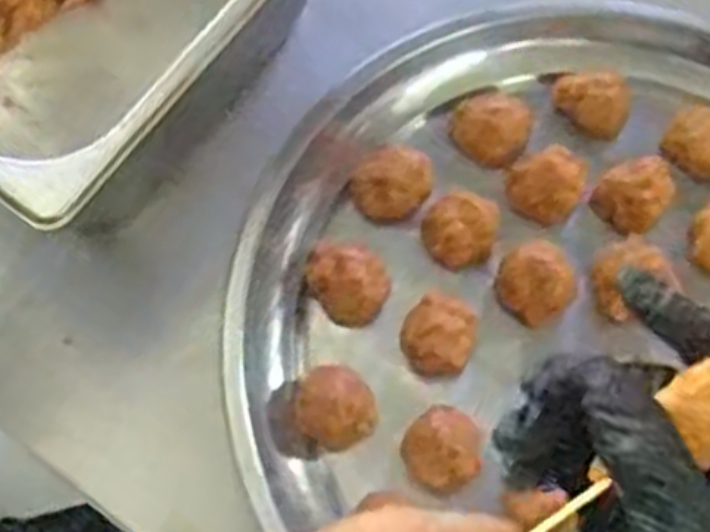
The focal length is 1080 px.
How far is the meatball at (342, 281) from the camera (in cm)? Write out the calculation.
Opposite edges: (304, 284), (391, 284)
Actual span ~ 4.7 cm
Span in pixels = 391 - 304 = 87 px
Depth = focal length * actual span / span in pixels = 1080 * 4.7 / 87 = 58.3 cm
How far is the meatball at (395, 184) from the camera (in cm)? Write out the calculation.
Opposite edges: (347, 184), (433, 184)
Actual span ~ 4.8 cm
Span in pixels = 433 - 347 = 86 px
Depth = focal length * actual span / span in pixels = 1080 * 4.8 / 86 = 60.3 cm
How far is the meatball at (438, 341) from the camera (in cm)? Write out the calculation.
Opposite edges: (437, 291), (437, 379)
Actual span ~ 4.6 cm
Span in pixels = 379 - 291 = 88 px
Depth = focal length * actual span / span in pixels = 1080 * 4.6 / 88 = 56.5 cm
